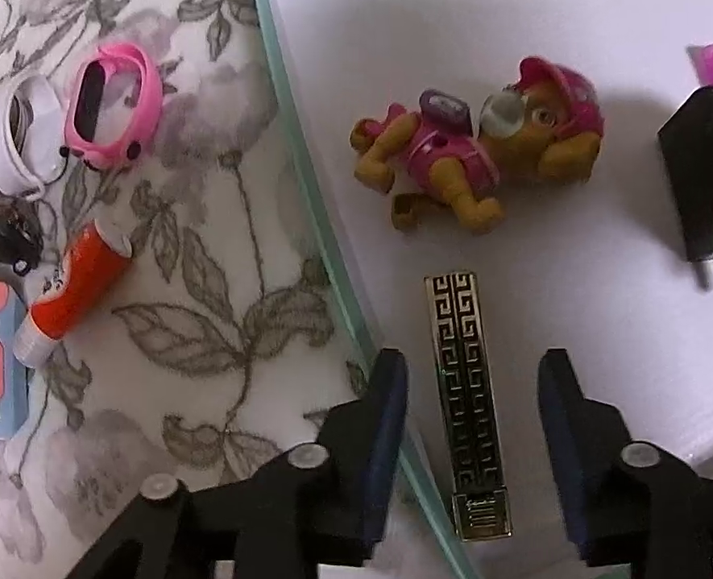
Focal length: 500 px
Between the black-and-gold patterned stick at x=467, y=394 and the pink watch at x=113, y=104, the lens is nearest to the black-and-gold patterned stick.
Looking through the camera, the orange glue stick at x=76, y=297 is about 6.9 inches away.
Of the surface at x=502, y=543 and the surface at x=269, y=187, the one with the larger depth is the surface at x=269, y=187.
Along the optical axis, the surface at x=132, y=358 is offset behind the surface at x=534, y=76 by 2.0 inches.
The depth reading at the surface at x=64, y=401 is 7.4 inches.
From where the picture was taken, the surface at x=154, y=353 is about 7.1 inches away.
